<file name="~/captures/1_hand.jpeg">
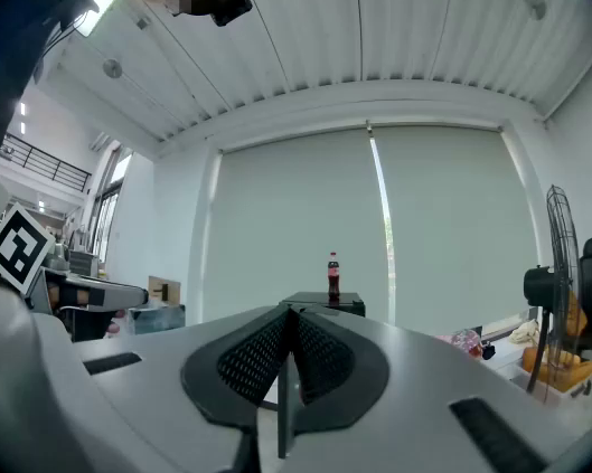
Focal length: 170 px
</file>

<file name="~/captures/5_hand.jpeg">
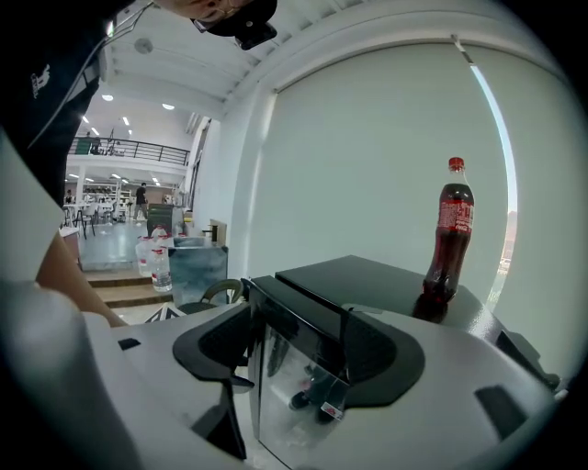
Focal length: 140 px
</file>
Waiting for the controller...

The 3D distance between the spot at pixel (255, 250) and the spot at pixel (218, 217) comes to 0.61 m.
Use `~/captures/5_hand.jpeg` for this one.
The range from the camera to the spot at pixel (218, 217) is 1.40 m.
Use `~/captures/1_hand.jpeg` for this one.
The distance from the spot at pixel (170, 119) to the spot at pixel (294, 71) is 1.58 m.
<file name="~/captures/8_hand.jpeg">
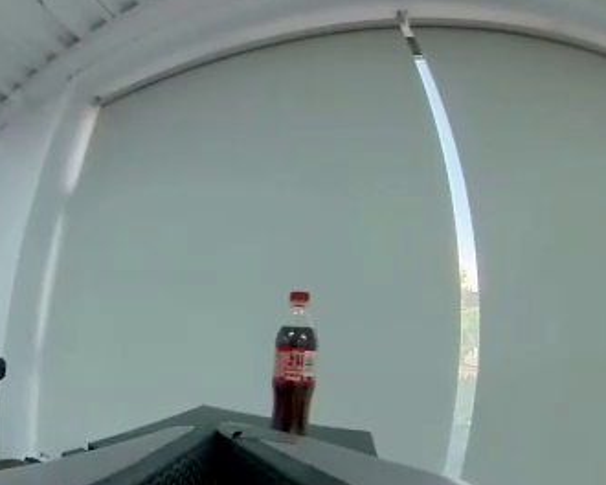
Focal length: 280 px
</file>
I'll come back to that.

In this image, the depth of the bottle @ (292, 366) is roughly 0.33 m.
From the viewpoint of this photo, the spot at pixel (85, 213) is 1.07 m away.
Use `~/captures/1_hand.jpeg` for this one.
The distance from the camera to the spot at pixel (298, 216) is 1.41 m.
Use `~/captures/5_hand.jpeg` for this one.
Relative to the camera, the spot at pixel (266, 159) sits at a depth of 1.14 m.
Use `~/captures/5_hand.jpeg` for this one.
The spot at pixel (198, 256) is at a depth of 0.99 m.
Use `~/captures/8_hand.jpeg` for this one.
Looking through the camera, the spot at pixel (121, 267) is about 0.93 m away.
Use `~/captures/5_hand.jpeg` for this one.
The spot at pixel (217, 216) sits 1.42 m from the camera.
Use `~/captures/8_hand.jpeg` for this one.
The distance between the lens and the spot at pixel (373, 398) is 0.70 m.
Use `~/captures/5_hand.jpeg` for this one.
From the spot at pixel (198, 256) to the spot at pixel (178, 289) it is 0.32 m.
